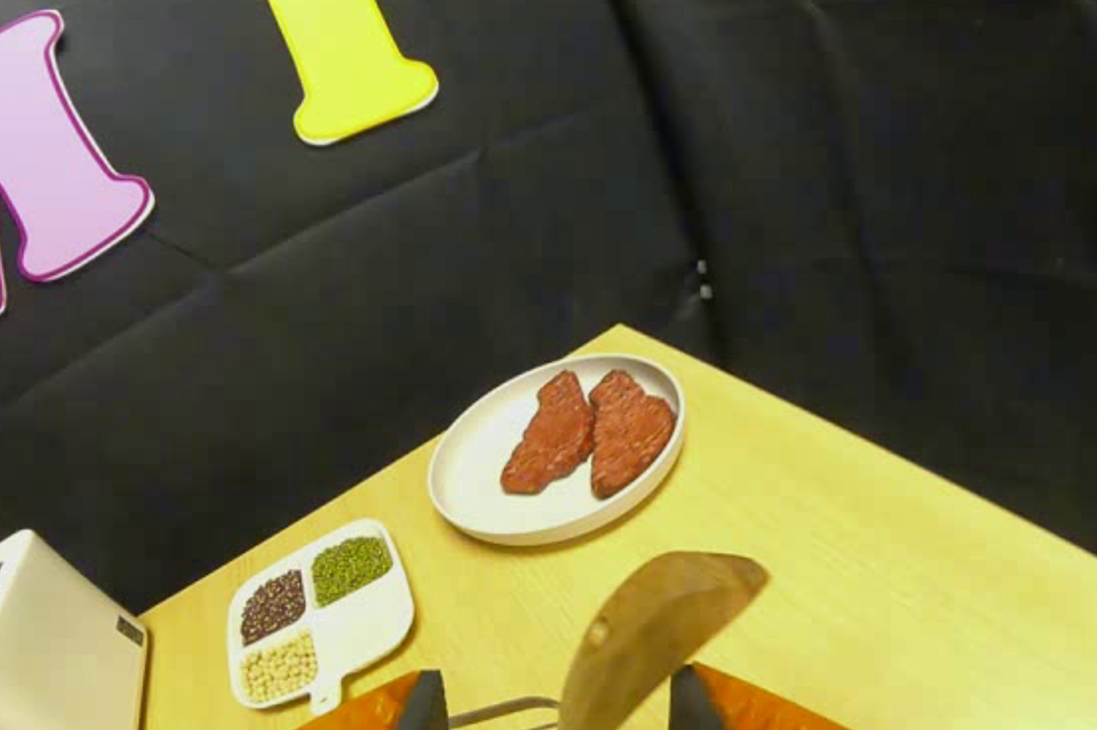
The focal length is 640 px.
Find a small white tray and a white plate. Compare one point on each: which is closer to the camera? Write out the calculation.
Small white tray: at (322, 621), depth: about 39.6 cm
White plate: at (485, 469), depth: about 48.7 cm
Depths: 39.6 < 48.7
Closer: small white tray
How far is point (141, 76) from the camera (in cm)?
45.0
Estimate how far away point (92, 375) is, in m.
0.51
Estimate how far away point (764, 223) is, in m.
0.74
